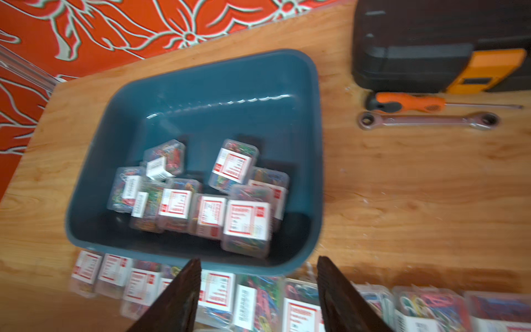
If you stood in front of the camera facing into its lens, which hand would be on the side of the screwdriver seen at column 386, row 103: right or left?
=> Left
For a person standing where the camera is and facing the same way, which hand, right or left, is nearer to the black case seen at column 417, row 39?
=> Right
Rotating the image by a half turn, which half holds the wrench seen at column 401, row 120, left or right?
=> Left
